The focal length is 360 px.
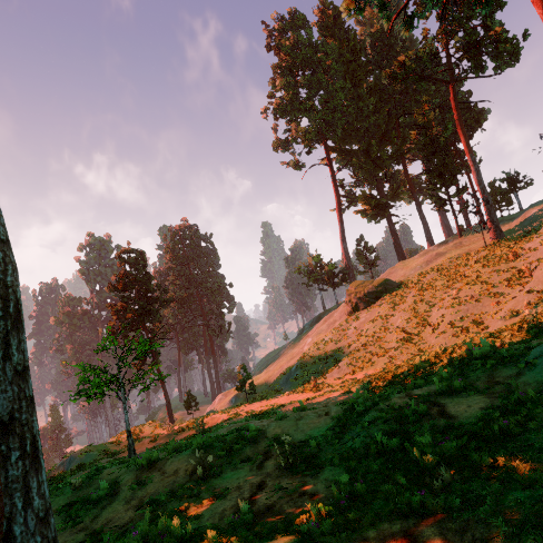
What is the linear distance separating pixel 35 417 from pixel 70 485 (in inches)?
405

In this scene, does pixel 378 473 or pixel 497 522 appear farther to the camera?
pixel 378 473

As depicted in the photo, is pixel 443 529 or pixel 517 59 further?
pixel 517 59

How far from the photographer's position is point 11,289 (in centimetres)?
392

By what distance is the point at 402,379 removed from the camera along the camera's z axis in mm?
12933

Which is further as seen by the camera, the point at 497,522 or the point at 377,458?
the point at 377,458

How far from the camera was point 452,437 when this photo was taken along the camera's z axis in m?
5.84

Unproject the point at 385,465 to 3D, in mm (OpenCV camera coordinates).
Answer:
(2058, 3488, 6166)

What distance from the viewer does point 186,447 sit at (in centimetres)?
1201

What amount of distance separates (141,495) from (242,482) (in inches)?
120

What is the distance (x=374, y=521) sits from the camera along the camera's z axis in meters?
4.37

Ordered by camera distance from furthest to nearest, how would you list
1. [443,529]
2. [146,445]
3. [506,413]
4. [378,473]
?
[146,445] → [378,473] → [506,413] → [443,529]

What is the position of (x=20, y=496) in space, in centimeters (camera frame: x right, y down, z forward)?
(-238, 216, 346)

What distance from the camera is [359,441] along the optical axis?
7694 millimetres

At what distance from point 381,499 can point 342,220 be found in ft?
184

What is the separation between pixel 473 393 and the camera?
7659mm

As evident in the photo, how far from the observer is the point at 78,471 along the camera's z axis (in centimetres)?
2313

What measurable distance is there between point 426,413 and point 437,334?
16.0 m

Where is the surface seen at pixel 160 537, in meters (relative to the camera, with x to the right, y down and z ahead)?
(-1.57, 3.82, 5.05)

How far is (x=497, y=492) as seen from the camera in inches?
153

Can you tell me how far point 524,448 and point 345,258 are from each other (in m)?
54.6

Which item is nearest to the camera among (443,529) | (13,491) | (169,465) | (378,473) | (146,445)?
(13,491)

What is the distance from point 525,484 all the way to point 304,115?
6005 centimetres
